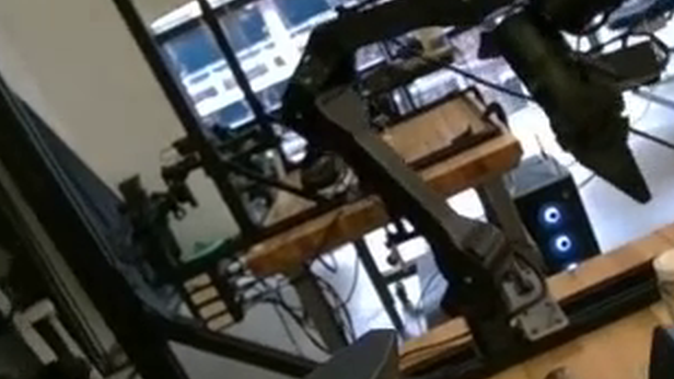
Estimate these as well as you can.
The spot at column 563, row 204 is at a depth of 2.4 m.
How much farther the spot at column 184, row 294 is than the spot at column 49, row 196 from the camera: 1.2 m.
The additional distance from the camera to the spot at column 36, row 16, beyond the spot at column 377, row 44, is 3.3 m.
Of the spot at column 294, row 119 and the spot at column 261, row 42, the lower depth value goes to the spot at column 294, row 119.
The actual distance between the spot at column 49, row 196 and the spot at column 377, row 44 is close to 0.4 m.
